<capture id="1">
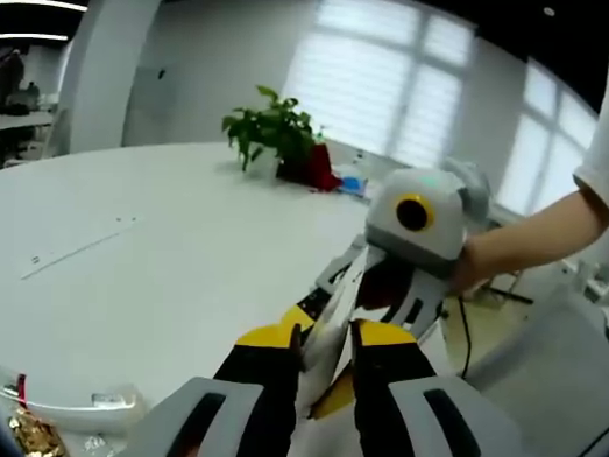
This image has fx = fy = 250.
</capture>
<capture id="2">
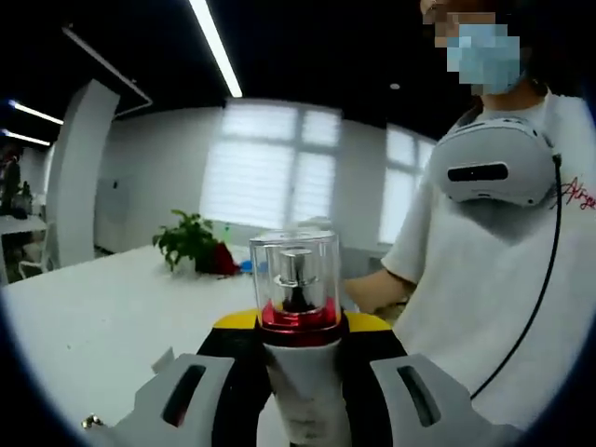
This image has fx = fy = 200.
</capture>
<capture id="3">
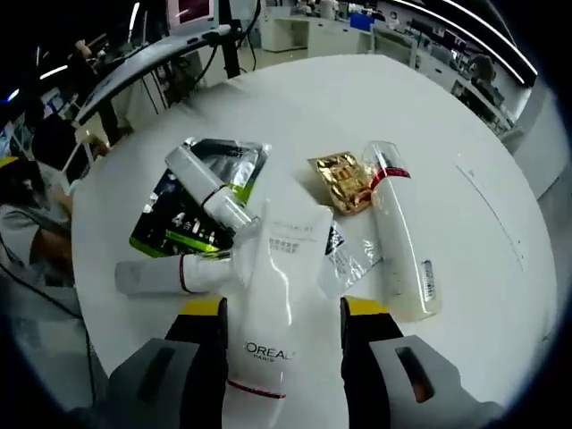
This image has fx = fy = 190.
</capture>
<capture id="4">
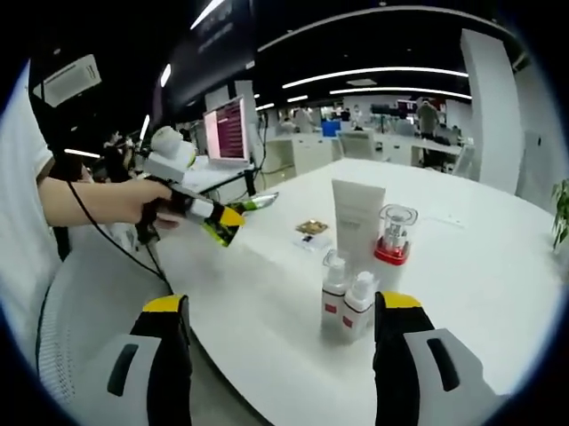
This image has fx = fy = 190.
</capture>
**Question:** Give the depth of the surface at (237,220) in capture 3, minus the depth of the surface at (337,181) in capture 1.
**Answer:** -90.6 cm

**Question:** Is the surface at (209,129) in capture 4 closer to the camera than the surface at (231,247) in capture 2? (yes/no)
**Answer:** yes

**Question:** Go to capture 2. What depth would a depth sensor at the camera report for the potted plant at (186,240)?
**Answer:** 89.9 cm

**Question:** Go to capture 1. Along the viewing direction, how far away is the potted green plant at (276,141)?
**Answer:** 82.9 cm

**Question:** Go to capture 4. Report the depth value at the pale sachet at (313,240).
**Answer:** 42.8 cm

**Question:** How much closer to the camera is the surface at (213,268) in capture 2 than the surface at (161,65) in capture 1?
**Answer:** 128.8 cm

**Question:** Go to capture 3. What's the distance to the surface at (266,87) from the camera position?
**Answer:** 29.5 cm

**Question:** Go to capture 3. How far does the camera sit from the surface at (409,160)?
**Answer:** 20.7 cm

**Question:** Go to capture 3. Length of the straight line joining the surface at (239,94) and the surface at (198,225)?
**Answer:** 25.8 cm

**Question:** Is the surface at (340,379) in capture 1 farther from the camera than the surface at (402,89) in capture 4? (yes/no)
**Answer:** no

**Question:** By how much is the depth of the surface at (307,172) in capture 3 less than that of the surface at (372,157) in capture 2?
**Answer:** 240.9 cm

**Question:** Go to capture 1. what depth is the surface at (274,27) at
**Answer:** 200.2 cm

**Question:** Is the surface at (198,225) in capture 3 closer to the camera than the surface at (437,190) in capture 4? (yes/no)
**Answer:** yes

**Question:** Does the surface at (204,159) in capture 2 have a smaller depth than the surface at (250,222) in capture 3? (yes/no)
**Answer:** no

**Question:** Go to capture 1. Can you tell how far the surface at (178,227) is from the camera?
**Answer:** 44.4 cm

